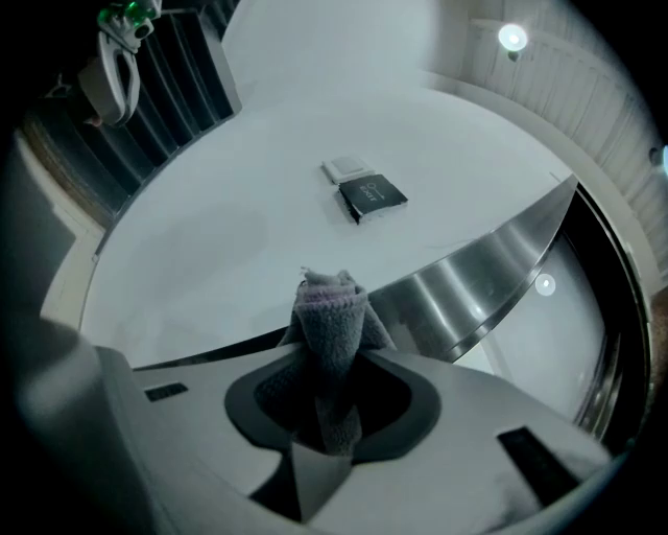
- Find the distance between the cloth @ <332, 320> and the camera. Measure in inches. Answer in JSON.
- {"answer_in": 3.0}
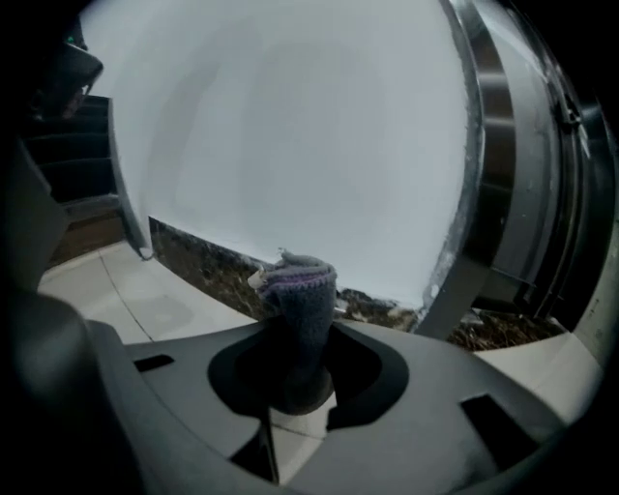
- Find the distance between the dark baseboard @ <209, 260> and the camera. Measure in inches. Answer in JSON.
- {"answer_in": 8.6}
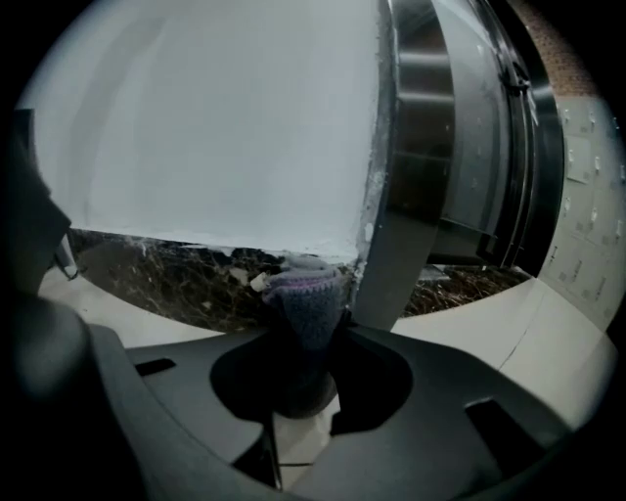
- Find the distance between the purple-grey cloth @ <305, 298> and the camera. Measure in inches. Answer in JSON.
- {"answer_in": 3.0}
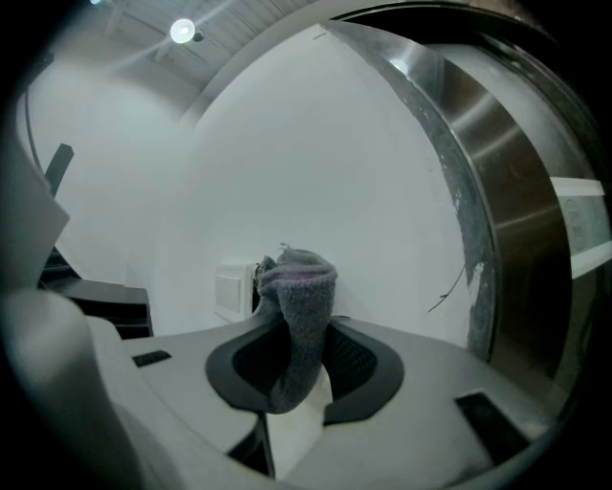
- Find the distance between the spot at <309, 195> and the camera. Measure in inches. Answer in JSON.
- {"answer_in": 5.8}
